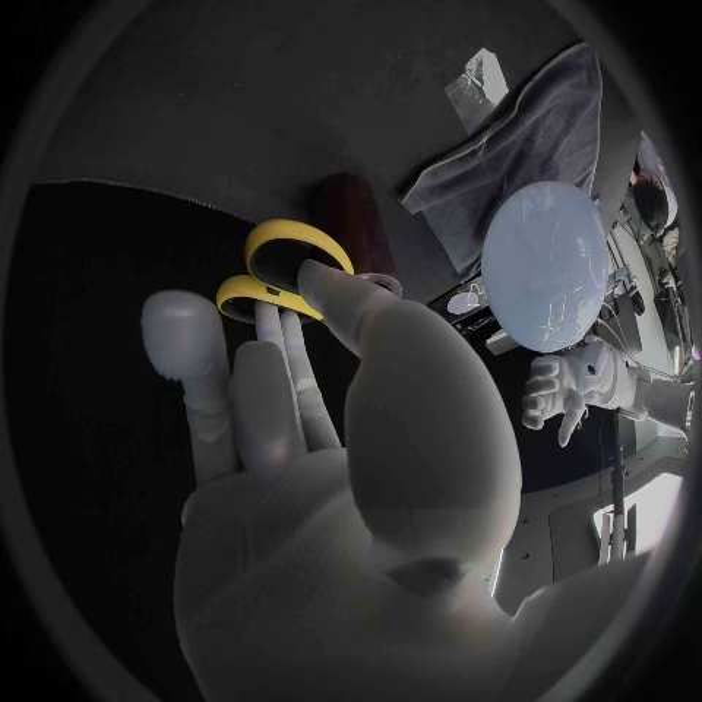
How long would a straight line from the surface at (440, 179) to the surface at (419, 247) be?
~4.6 inches
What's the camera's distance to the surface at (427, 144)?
~5.9 inches
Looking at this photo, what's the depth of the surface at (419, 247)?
~11.5 inches
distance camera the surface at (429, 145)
~6.0 inches
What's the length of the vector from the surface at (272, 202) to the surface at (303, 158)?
~2.1 inches
